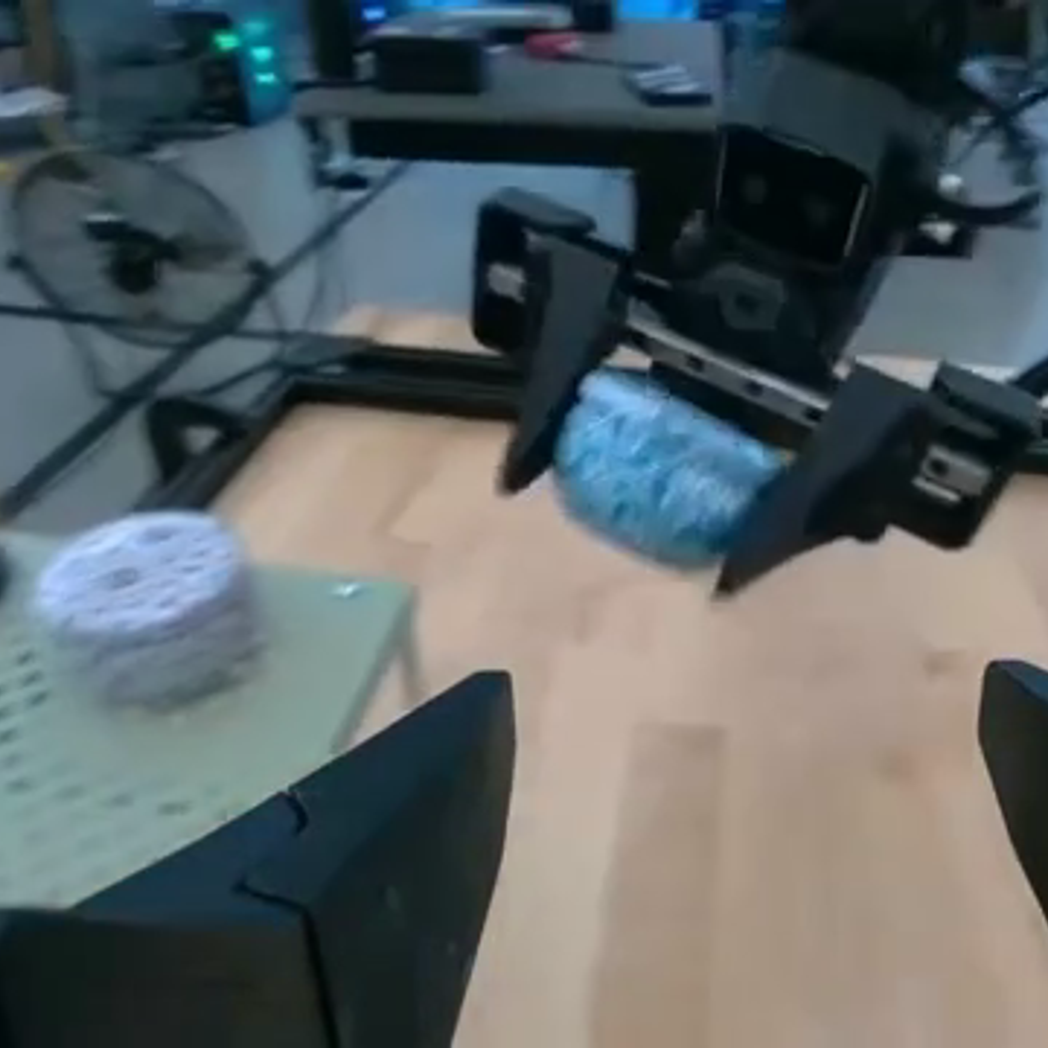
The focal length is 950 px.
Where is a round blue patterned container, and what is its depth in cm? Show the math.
Position in the image: (662, 475)
Opposite edges: (565, 424), (738, 521)
Apparent span = sqrt((738 - 565)**2 + (521 - 424)**2) = 198 px
Actual span ~ 5.3 cm
Depth = focal length * actual span / apparent span = 950 * 5.3 / 198 = 25.4 cm
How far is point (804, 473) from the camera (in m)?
0.252
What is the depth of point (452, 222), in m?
3.283
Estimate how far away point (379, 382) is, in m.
0.728
